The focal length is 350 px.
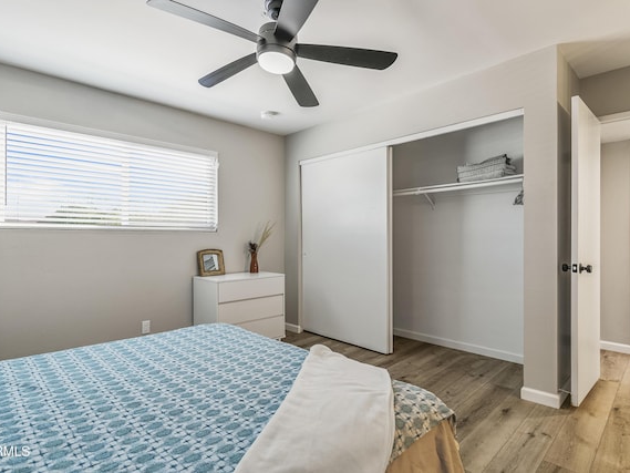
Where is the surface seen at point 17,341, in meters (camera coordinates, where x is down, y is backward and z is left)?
(0.80, -2.61, 2.26)

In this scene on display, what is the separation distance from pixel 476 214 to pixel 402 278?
1114 mm

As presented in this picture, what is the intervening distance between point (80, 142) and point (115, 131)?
1.02ft

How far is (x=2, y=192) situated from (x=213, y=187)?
178 cm

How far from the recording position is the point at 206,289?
136 inches

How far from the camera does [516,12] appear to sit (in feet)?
6.91

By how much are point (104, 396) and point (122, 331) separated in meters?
2.05

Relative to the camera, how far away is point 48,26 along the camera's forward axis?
7.00 ft

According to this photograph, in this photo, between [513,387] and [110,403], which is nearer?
[110,403]

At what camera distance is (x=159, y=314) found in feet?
11.2

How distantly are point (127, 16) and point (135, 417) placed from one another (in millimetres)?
2165

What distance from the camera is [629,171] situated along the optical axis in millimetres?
3608

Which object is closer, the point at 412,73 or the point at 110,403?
the point at 110,403

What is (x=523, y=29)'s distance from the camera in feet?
7.46

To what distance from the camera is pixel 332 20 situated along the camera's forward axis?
2131mm

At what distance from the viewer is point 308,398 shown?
1236mm

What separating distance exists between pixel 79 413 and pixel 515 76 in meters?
3.24

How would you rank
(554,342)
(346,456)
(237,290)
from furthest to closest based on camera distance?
(237,290) > (554,342) > (346,456)

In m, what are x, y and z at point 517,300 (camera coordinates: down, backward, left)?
(0.60, -3.34, -1.88)

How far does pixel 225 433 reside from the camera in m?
1.09

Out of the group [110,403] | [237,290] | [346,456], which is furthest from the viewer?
[237,290]

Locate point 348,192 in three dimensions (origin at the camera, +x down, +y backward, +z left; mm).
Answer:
(-483, -3864, -360)

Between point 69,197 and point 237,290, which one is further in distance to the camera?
point 237,290
